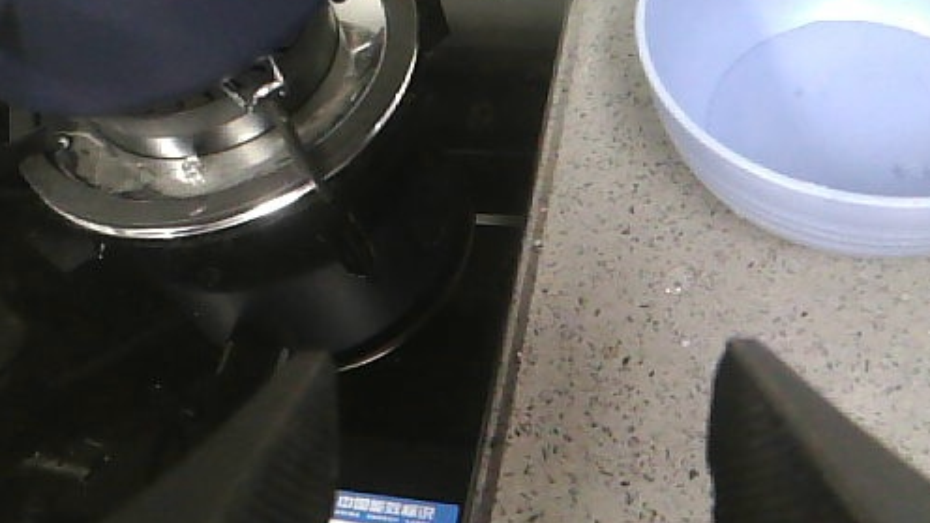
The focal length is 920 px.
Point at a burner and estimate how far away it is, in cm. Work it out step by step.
Location: (205, 164)
Endpoints: (51, 206), (417, 46)
Apparent span = sqrt((417 - 51)^2 + (206 - 46)^2) = 399 px
Real span: about 15.8 cm
Depth = focal length * real span / apparent span = 920 * 15.8 / 399 = 36.4 cm
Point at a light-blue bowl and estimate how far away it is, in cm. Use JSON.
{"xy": [884, 42], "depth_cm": 35.1}
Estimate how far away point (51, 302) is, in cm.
34.5
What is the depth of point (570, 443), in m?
0.291
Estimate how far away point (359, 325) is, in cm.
32.1
